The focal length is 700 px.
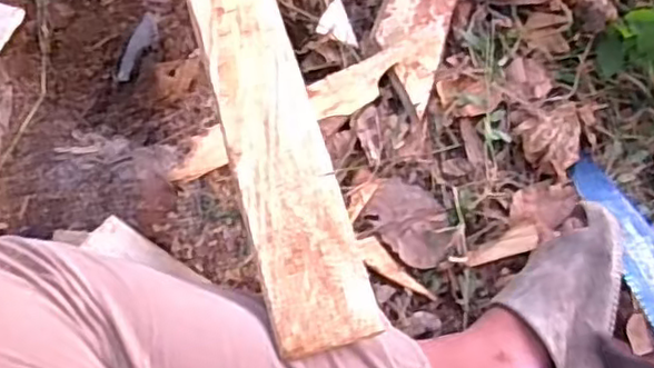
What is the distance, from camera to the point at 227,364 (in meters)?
0.512

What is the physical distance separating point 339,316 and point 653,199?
473 millimetres

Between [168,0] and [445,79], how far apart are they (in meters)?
0.345

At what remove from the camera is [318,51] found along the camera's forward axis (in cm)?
82.1

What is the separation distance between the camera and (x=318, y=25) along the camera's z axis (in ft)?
2.698

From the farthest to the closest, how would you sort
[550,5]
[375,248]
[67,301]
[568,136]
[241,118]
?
[550,5], [568,136], [375,248], [241,118], [67,301]

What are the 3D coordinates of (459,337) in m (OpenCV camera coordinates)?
(0.118, 0.133, 0.639)

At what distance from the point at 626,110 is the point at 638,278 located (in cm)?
26.8

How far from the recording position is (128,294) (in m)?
0.515

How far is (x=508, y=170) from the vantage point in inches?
31.77

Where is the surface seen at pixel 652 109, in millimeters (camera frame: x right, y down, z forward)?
(410, -95, 876)

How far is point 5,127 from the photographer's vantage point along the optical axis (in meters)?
0.715

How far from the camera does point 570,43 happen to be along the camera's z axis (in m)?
0.875

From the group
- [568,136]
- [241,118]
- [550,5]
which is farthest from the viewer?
[550,5]

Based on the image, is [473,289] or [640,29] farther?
[640,29]

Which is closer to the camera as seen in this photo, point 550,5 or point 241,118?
point 241,118

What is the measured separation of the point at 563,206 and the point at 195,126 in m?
0.410

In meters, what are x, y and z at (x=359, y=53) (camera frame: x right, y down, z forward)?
(0.040, -0.157, 0.828)

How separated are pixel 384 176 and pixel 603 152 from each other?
0.947 ft

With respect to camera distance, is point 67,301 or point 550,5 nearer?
point 67,301

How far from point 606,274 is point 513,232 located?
127mm

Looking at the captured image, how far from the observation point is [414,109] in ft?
2.651

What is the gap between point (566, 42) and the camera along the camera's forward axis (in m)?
0.874
